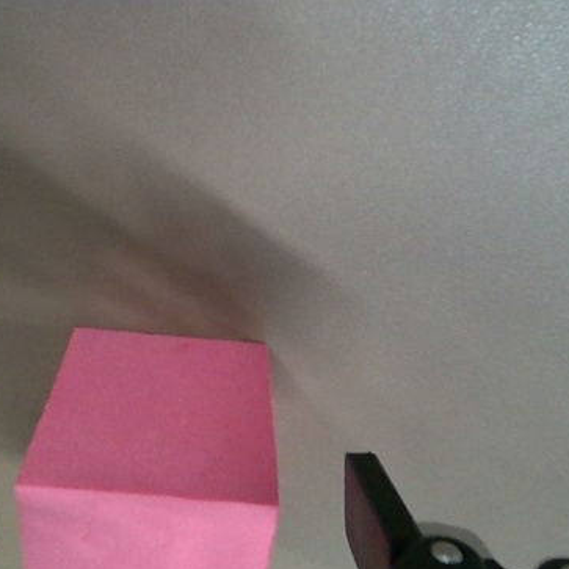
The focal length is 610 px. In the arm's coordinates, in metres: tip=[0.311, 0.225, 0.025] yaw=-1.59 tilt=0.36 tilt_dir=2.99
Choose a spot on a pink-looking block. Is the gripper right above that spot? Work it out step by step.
Pink-looking block: at (146, 488)
Going straight down, the gripper lands at: (167, 461)
Offset right in the image ≈ -0.001 m
Offset up in the image ≈ 0.020 m, ignoring height (the point only appears below the landing spot because of the viewpoint)
Image right, in the arm's axes = (cos(yaw), sin(yaw)) = (cos(-1.59), sin(-1.59)) = (-0.019, -1.000)
Image up, in the arm's axes = (-sin(yaw), cos(yaw)) = (1.000, -0.019)
Move = offset right * image right + offset up * image up = -0.001 * (-0.019, -1.000) + 0.020 * (1.000, -0.019) = (0.020, 0.001) m
New position = tip + move = (0.311, 0.225) + (0.020, 0.001) = (0.331, 0.226) m
Distance to move = sqrt(0.020^2 + 0.001^2) = 0.02002 m
Lined up (within 0.02 m)? 0.02002 >= 0.02, so no
